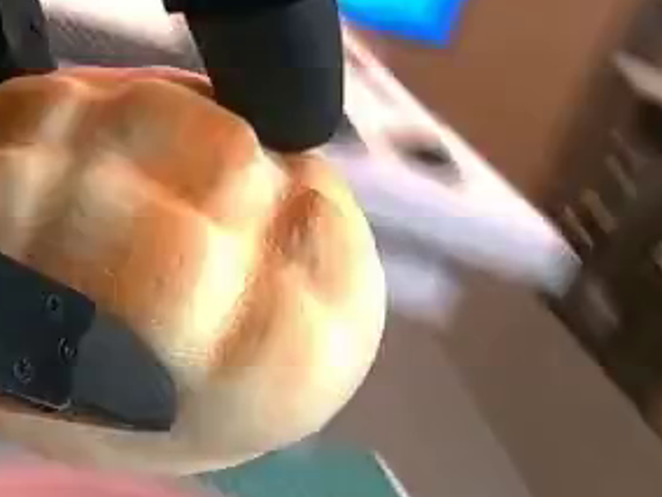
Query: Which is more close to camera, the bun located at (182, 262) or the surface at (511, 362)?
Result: bun located at (182, 262)
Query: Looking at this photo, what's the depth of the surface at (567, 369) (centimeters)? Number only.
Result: 288.7
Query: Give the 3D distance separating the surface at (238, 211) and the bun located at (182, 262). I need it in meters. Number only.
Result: 0.015
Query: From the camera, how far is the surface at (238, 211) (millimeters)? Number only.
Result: 146
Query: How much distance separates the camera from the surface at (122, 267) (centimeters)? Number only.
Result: 13.4
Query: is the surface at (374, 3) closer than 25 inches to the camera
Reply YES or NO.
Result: NO
